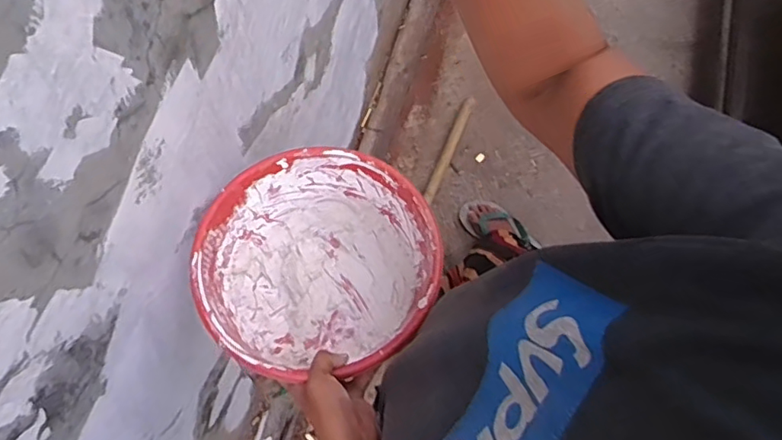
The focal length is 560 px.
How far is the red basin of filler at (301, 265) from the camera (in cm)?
63.5
